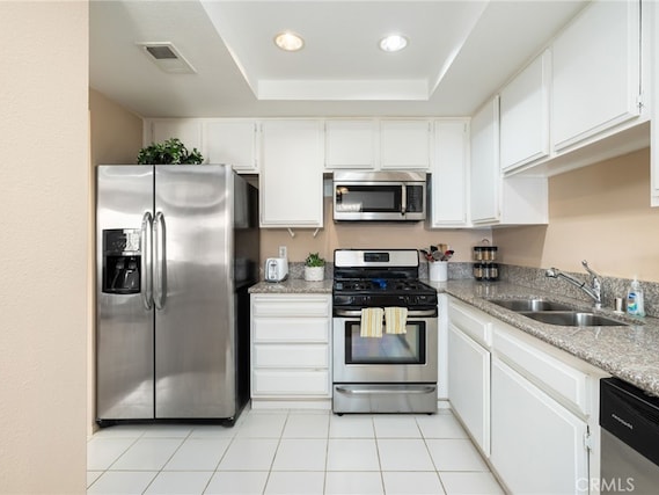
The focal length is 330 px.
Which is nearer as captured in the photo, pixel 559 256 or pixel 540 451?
pixel 540 451

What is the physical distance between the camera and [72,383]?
3.39 feet

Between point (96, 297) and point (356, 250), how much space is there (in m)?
1.95

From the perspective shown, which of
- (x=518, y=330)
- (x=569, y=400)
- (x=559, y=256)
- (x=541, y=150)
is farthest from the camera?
(x=559, y=256)

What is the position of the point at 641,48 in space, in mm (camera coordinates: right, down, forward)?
(1142, -729, 1183)

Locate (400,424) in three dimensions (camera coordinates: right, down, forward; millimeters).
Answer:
(499, 1242, 2326)

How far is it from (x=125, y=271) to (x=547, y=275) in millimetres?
2689

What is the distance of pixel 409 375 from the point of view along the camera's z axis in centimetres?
246

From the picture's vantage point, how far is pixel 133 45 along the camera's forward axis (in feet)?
6.09

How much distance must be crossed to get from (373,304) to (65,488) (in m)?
1.83

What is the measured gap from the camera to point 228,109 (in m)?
2.69

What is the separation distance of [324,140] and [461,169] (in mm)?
1198

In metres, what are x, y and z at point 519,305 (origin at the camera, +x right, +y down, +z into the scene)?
(1.20, 0.36, 2.06)

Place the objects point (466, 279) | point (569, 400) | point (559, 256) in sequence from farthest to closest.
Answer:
point (466, 279) > point (559, 256) > point (569, 400)

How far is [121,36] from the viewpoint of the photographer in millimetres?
1774

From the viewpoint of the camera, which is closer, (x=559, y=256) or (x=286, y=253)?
(x=559, y=256)

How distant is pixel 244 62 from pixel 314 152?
86 centimetres

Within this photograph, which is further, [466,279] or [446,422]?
[466,279]

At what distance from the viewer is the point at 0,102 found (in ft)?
2.68

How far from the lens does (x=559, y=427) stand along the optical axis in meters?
1.16

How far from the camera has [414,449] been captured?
6.69ft

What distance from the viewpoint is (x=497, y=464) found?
1.65 meters

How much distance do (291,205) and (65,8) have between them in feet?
6.37
